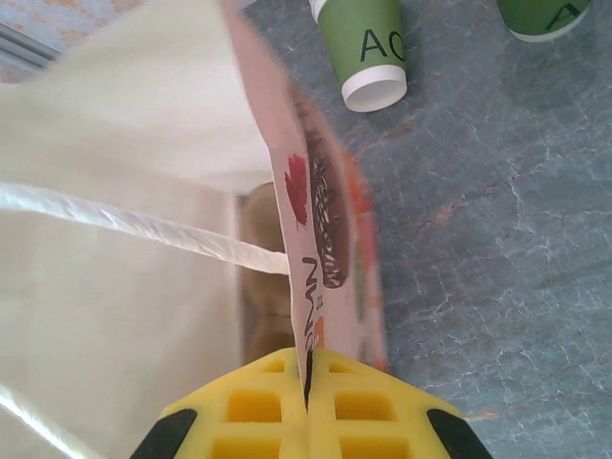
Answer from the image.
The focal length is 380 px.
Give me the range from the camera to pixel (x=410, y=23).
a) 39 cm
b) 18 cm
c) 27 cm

a)

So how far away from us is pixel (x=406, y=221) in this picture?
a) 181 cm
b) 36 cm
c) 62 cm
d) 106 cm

b)

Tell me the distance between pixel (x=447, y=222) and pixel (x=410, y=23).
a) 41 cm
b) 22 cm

b)

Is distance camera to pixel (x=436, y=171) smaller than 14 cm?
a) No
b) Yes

a)

